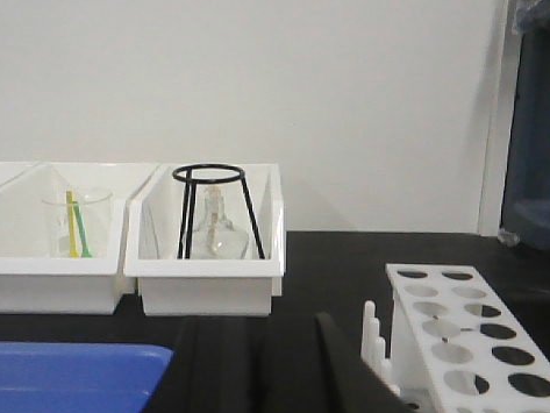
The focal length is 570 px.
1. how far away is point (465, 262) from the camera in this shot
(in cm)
73.2 cm
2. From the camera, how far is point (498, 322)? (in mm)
375 mm
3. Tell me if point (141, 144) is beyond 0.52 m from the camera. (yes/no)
yes
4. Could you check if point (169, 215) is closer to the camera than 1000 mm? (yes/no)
yes
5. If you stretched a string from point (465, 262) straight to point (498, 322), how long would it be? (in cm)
36.9 cm
